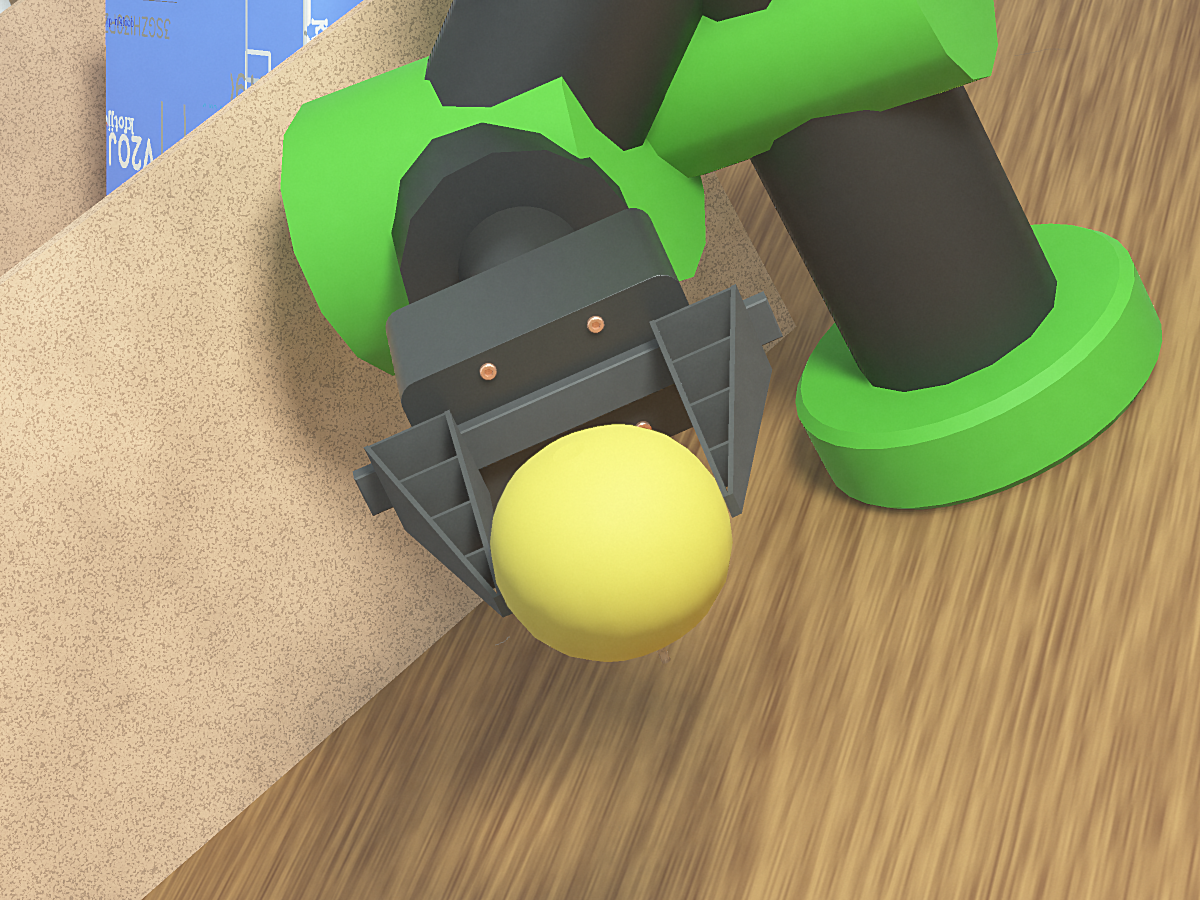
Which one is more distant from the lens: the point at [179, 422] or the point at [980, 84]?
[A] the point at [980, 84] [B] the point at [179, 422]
A
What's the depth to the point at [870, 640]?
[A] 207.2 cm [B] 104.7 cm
B
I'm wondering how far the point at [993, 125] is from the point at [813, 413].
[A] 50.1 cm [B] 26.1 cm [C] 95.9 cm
B
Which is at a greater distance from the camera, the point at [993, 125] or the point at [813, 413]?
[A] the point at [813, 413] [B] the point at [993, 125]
B
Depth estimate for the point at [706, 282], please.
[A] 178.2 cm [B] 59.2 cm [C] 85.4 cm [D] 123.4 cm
D
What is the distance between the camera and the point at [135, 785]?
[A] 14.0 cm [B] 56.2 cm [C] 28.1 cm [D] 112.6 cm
D
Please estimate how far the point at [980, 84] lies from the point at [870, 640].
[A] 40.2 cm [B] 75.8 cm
A
